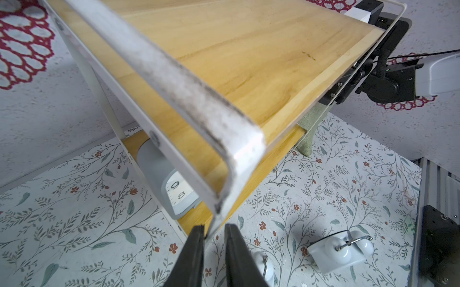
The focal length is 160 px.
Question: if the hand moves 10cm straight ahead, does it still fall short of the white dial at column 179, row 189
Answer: No.

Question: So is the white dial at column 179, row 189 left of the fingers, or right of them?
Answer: Left.

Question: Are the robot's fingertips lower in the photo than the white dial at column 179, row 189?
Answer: Yes.

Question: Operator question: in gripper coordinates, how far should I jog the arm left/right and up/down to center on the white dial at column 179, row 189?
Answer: Left 3.8cm and down 2.2cm.

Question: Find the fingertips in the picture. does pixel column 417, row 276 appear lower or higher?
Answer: Lower.

